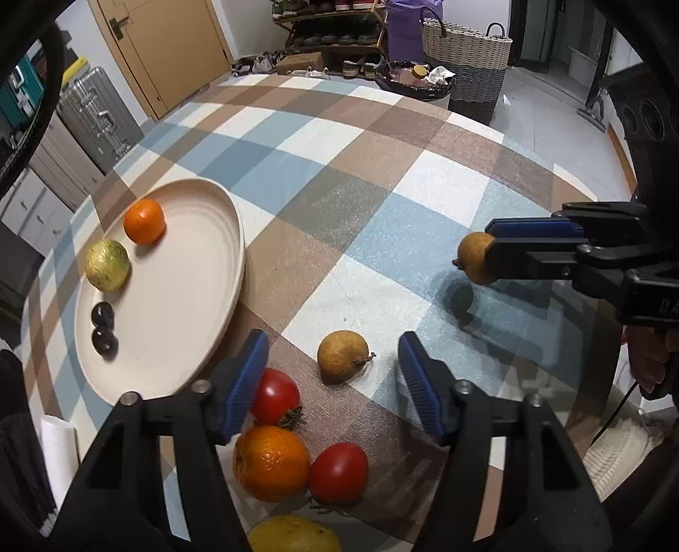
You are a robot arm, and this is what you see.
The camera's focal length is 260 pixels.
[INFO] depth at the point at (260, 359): 0.108 m.
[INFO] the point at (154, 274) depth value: 0.219 m.
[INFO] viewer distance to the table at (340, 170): 0.251 m.
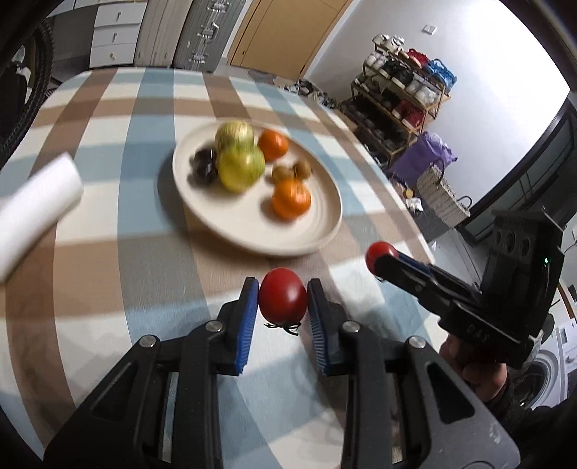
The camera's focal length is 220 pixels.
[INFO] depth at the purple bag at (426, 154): 1.414 m.
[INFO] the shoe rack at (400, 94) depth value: 1.579 m.
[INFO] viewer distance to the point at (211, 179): 0.250 m.
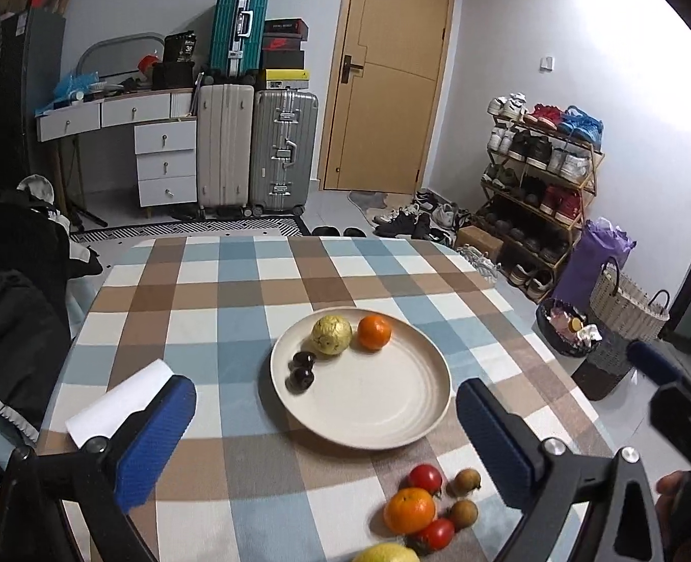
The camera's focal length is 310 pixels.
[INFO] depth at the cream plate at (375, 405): 0.376 m.
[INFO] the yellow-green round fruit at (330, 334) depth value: 0.412 m.
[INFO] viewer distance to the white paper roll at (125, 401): 0.258 m.
